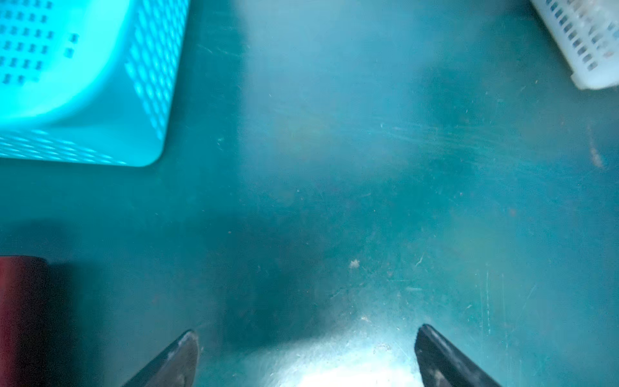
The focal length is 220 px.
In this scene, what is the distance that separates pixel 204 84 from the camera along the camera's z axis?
0.639ft

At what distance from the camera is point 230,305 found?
15.5 cm

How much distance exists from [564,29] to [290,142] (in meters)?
0.342

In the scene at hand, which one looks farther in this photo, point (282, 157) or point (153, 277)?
point (282, 157)

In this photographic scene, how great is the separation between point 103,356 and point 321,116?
232 millimetres

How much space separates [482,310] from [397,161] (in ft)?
0.449

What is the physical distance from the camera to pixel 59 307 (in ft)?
0.464

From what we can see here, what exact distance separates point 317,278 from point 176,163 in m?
0.142

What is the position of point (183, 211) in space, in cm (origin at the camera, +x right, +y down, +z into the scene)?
(-9.4, 0.1, 16.6)

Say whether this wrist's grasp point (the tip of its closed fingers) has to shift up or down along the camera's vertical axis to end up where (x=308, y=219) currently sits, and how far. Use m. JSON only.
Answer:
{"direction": "up", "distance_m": 0.044}

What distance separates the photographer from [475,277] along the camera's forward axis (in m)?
0.185

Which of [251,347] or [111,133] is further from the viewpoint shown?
[251,347]

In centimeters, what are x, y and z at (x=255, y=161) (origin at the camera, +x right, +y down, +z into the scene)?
(-4.3, -3.8, 18.4)

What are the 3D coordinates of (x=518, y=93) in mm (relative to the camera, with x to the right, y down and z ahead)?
(241, -124, 245)

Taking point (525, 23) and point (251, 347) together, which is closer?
point (251, 347)

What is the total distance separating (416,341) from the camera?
91mm

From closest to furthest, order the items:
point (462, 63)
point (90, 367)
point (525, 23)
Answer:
point (90, 367)
point (462, 63)
point (525, 23)

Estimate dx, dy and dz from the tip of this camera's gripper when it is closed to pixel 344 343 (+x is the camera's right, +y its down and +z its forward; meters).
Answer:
(0.029, 0.040, 0.065)

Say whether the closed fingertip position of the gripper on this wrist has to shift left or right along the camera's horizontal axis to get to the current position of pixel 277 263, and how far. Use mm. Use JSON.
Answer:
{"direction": "left", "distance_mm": 21}

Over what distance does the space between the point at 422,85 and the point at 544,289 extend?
0.211 meters

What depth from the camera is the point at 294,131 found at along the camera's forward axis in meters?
0.196

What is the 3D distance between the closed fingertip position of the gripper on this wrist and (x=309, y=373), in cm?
8.0

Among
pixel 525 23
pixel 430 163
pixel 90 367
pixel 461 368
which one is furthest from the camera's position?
pixel 525 23

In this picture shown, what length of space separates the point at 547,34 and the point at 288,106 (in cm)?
35.3

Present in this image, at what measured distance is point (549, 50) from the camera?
269 millimetres

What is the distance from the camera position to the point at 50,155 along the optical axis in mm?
140

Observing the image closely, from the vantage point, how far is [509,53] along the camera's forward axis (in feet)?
0.848
